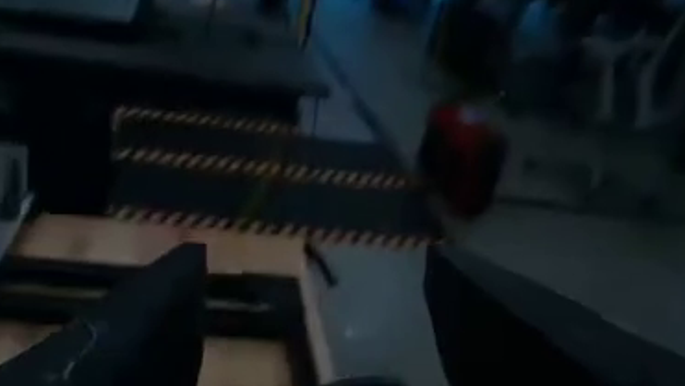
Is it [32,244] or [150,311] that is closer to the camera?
[150,311]

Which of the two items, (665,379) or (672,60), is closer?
(665,379)

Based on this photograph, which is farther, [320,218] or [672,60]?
[672,60]

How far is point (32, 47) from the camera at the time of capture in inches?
28.47

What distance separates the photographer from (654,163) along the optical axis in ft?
12.931

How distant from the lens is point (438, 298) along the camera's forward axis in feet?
0.345

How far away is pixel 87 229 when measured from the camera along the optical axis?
0.642 meters

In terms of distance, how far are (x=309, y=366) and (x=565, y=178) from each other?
317.8 cm

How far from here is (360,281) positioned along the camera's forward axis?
2.132 metres

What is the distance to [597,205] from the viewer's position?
320.2 centimetres

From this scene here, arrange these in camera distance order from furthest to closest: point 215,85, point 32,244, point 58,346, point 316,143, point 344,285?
point 316,143 → point 344,285 → point 215,85 → point 32,244 → point 58,346

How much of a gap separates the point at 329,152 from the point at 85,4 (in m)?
2.174

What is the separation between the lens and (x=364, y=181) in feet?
9.184

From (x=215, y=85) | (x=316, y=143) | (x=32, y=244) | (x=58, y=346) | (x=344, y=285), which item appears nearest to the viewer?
(x=58, y=346)

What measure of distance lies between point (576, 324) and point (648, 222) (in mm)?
3440

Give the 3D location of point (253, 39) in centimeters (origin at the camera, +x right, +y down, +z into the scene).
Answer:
(-14.5, -25.0, 95.6)

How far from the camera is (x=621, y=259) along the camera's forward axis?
2.747m

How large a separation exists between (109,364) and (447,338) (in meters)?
0.057

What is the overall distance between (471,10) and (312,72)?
3.600 m

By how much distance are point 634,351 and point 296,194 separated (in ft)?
8.143

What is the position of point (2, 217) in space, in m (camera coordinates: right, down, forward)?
(-0.355, 0.026, 0.586)

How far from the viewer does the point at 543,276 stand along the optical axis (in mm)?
2464

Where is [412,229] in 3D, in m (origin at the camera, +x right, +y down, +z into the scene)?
(0.275, 0.147, 2.508)
